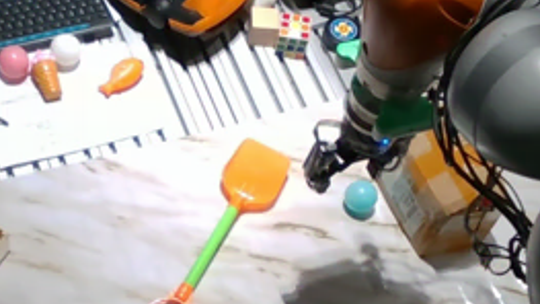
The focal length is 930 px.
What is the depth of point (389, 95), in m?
1.10
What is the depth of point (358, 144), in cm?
121.0
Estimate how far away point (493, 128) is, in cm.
85.0
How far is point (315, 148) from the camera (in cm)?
124.3
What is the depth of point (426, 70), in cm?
104.6
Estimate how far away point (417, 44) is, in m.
1.00
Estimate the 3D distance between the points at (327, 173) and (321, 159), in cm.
4.6
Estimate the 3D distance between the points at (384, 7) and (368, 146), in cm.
25.0
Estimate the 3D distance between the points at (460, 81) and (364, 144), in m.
0.32
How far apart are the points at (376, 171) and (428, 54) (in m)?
0.34
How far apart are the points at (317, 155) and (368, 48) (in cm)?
20.9
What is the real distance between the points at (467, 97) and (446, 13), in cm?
13.5
